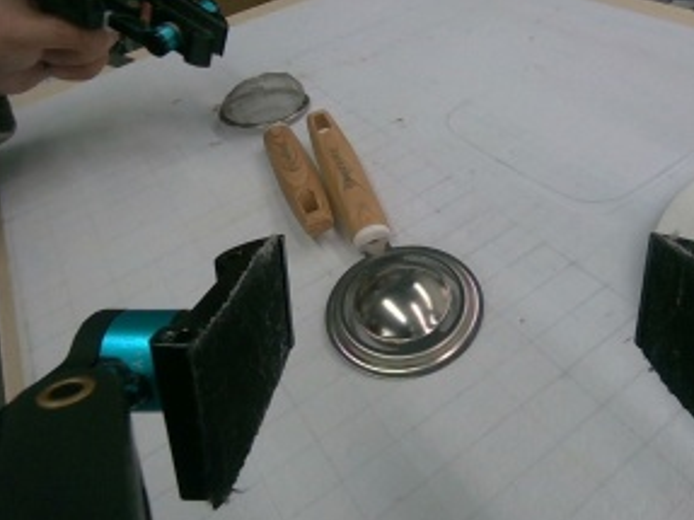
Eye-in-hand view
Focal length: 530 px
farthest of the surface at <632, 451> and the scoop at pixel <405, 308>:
scoop at pixel <405, 308>
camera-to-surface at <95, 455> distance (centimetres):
5.6
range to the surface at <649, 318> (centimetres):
9.6
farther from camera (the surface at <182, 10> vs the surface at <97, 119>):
surface at <97, 119>
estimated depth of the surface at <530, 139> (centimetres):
32.2
